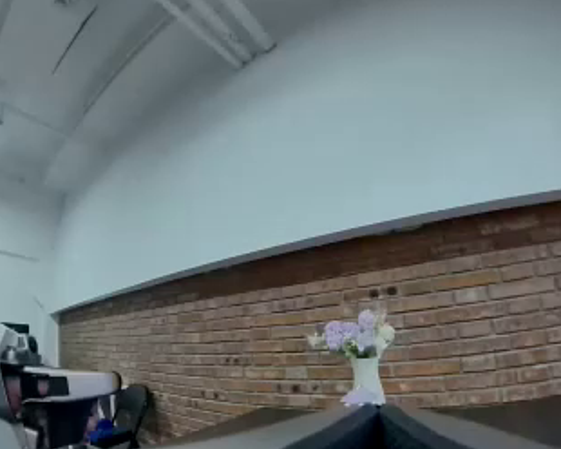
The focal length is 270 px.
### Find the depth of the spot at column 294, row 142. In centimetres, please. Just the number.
126

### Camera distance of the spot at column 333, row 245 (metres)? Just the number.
1.12

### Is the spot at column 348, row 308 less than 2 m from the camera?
Yes.

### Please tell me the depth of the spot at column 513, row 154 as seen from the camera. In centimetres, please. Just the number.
67

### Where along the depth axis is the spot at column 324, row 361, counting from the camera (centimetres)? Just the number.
98

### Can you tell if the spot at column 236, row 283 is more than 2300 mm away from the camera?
No.

